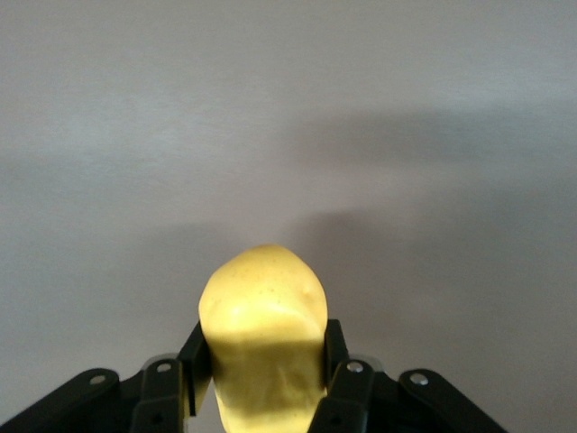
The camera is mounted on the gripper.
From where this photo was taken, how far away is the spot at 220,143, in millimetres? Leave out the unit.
225

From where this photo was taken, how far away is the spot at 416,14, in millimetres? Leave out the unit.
202

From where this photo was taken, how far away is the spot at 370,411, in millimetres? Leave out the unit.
100

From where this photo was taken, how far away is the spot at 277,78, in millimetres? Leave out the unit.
214

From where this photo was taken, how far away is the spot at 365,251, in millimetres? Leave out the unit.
235

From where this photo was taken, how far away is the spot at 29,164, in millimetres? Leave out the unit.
235

